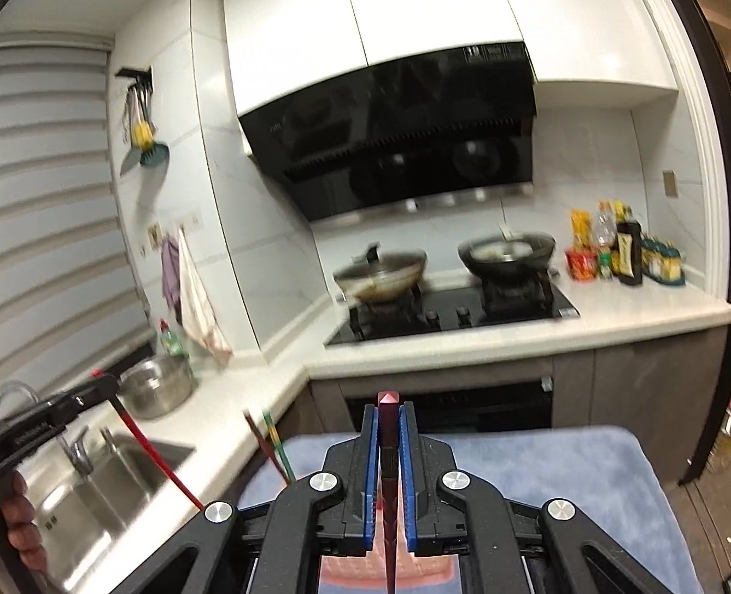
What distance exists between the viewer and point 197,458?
601mm

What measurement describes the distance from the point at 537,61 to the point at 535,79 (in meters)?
0.058

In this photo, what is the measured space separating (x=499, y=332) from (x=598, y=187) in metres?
0.834

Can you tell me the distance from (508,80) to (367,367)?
91.2 cm

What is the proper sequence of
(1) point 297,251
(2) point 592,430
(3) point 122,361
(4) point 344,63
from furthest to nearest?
(1) point 297,251
(3) point 122,361
(4) point 344,63
(2) point 592,430

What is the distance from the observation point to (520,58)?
70.0 cm

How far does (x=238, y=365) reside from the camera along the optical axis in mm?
1024

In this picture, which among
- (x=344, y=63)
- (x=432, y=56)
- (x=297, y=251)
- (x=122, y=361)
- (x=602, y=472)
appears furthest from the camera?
(x=297, y=251)

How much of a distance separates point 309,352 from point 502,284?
2.120 ft

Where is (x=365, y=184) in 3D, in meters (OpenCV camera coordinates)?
(-0.004, -0.418, 1.213)

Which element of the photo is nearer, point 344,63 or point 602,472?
point 602,472

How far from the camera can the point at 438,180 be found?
116.3 centimetres

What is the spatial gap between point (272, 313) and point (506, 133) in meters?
0.974

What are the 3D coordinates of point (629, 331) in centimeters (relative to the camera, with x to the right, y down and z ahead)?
(66.8, 7.1, 67.0)

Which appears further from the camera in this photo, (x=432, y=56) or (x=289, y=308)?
(x=289, y=308)

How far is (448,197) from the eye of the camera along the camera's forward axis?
1210mm

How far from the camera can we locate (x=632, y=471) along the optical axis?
33.9cm

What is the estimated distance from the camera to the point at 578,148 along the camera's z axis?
106.4 cm

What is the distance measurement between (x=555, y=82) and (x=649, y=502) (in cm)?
102.7

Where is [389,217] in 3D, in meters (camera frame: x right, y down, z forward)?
(0.093, -0.326, 1.360)

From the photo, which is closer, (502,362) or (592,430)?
(592,430)

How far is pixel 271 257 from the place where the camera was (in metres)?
1.133

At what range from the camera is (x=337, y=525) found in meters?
0.064
